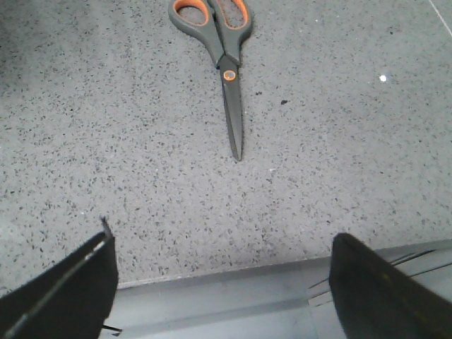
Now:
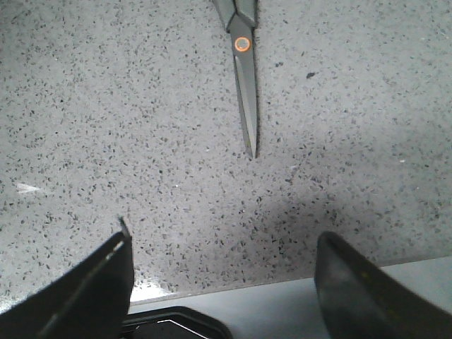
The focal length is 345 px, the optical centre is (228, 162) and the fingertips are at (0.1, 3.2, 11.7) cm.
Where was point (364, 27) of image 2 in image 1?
[323, 72]
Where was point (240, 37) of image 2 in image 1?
[227, 70]
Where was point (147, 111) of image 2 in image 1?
[148, 121]
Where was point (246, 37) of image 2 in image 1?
[232, 70]
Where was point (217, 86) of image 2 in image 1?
[208, 106]
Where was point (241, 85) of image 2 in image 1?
[229, 105]
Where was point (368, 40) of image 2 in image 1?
[327, 81]
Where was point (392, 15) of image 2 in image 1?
[344, 65]
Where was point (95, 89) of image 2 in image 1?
[103, 102]
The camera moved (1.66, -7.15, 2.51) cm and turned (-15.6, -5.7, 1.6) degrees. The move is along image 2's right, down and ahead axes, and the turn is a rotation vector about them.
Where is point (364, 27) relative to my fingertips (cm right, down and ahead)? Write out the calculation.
Same point in image 1: (323, 72)
Lens distortion: small
Without the rotation = (323, 72) rotated by (15.6, 5.7, -1.6) degrees = (371, -48)
Shift in y = -48 - 27 = -75 px
Pixels from centre = -48 - 162 = -210 px
Depth = (focal length · move down - pixels from centre · move ahead) / shift = (345 · (-7.15) - (-210) · 2.51) / (-75) = (-2466.75 - (-527.1)) / (-75) = -1939.65 / (-75) = 25.9 cm
Right of the camera ≈ 10.1 cm
Down from the camera ≈ -10.0 cm
Offset = (right, down, depth) - fingertips = (10.1, -10.0, 25.9) - (0.1, 3.2, 11.7) = (10.0, -13.2, 14.2) cm
Is that point where the fingertips would close? no
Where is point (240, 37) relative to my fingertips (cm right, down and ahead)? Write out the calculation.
Same point in image 1: (227, 70)
Lens distortion: small
Without the rotation = (227, 70) rotated by (15.6, 5.7, -1.6) degrees = (259, -43)
Shift in y = -43 - 37 = -80 px
Pixels from centre = -43 - 162 = -205 px
Depth = (focal length · move down - pixels from centre · move ahead) / shift = (345 · (-7.15) - (-205) · 2.51) / (-80) = (-2466.75 - (-514.55)) / (-80) = -1952.2 / (-80) = 24.4 cm
Right of the camera = (x - centre x) · depth / focal length = (240 - 228) · 24.4 / 345 = 0.8 cm
Down from the camera = (y - centre y) · depth / focal length = (37 - 162) · 24.4 / 345 = -8.8 cm
Offset = (right, down, depth) - fingertips = (0.8, -8.8, 24.4) - (0.1, 3.2, 11.7) = (0.7, -12.0, 12.7) cm
Is that point where the fingertips would close? no
